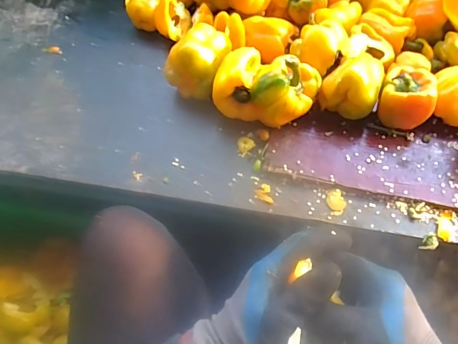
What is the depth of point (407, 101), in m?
0.53
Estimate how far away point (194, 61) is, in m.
0.56
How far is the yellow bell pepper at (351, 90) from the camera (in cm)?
57.5
